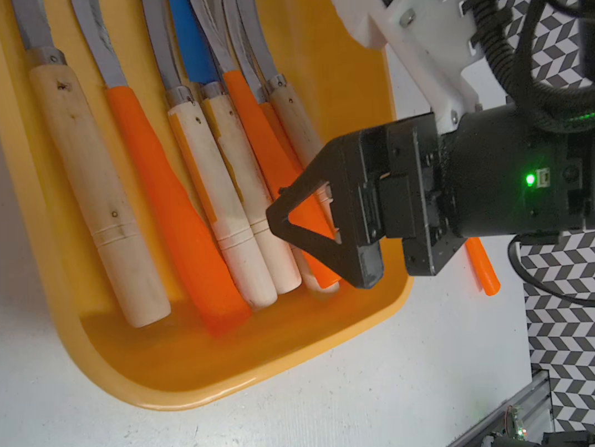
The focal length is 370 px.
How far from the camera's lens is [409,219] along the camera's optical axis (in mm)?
173

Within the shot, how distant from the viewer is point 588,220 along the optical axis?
15.4 centimetres

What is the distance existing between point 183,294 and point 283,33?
217 millimetres

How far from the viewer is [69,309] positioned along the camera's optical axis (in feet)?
0.434

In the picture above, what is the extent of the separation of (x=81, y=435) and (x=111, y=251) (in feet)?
0.305

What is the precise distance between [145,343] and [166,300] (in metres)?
0.030

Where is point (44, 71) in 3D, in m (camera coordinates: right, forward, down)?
(-0.126, 0.192, -0.069)

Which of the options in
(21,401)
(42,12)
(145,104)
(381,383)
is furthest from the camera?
(381,383)

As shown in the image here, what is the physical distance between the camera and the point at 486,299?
55.4 centimetres

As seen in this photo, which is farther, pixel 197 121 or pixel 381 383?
pixel 381 383

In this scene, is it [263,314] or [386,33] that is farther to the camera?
[263,314]

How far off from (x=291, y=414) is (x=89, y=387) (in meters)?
0.153

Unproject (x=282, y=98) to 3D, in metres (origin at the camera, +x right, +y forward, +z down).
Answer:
(-0.011, 0.285, -0.084)

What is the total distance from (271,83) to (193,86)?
0.198 ft

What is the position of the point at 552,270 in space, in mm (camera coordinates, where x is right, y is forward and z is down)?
(471, 700, 84)

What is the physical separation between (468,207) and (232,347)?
14.9 cm

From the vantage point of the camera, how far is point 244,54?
289 mm

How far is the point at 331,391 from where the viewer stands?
314 millimetres

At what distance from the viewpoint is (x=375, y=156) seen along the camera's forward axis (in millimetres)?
178

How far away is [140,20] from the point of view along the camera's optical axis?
24.7 cm

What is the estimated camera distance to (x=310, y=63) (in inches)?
12.93

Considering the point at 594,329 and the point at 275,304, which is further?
the point at 594,329

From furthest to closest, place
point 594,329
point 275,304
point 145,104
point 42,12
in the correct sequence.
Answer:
point 594,329 > point 275,304 > point 145,104 > point 42,12
